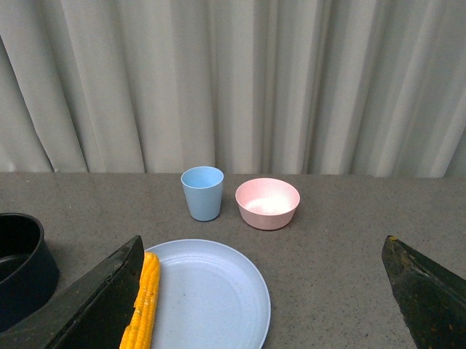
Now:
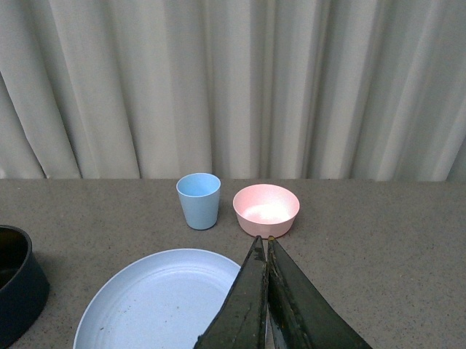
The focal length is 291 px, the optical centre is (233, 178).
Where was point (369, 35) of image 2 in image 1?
[369, 34]
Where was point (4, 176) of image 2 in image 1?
[13, 169]
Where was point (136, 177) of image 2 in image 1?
[141, 171]
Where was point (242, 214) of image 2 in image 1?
[245, 206]
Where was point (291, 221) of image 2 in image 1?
[292, 213]
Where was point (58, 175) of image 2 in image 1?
[66, 169]
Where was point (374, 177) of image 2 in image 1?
[373, 173]
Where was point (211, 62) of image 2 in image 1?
[215, 60]
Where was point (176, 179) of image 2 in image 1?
[180, 173]
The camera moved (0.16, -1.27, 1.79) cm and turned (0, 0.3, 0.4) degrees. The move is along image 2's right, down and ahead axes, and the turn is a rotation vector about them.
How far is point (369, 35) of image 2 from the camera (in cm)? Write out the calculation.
In image 1: (369, 34)
Lens distortion: small
Corrected for the turn = (369, 34) rotated by (0, -0.3, -0.4) degrees = (366, 33)
Shift in x = 366 - 369 = -3 px, too small to triangulate
Depth: about 53.6 cm
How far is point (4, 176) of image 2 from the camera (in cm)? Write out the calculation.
In image 1: (13, 169)
Lens distortion: small
Corrected for the turn = (13, 169) rotated by (0, -0.3, -0.4) degrees = (11, 171)
Shift in x = 11 - 4 = 7 px, too small to triangulate
Depth: about 69.5 cm
